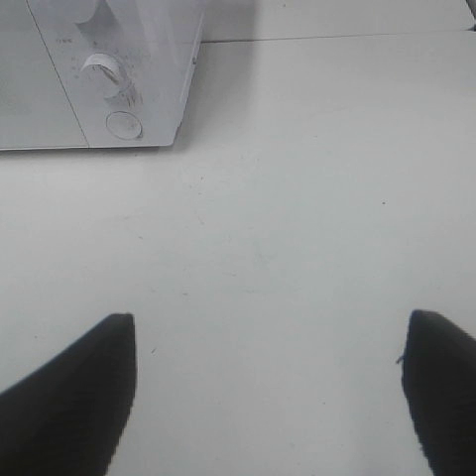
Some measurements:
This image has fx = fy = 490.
1. If the end effector should aim straight at the boxy white microwave oven, what in-plane move is needed?
Correction is 19.6 centimeters to the left and 3.2 centimeters up.
2. Robot self-check: advance 70 centimeters in gripper direction; still short of the round button seen at (123, 124)?
no
3. Which way to the round button seen at (123, 124) from the tool tip, left or right?
Left, I think.
